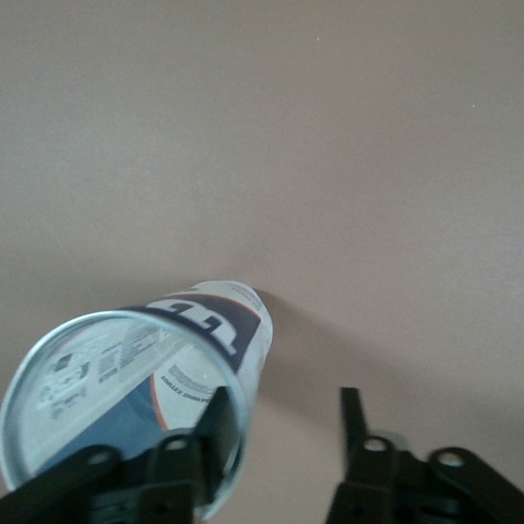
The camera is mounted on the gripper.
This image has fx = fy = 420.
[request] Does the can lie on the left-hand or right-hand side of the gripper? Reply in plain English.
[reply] Looks like left.
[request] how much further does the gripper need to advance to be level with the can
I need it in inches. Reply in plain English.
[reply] Still 1.6 inches.
